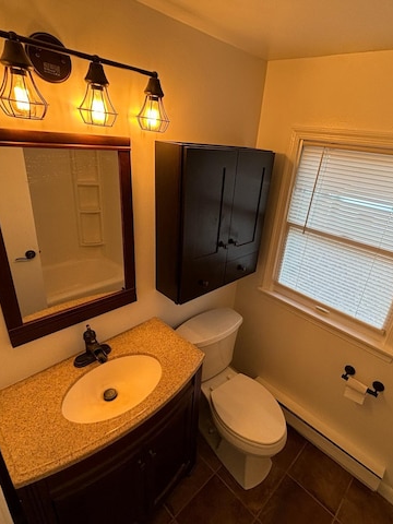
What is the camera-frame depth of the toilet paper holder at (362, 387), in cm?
150.4
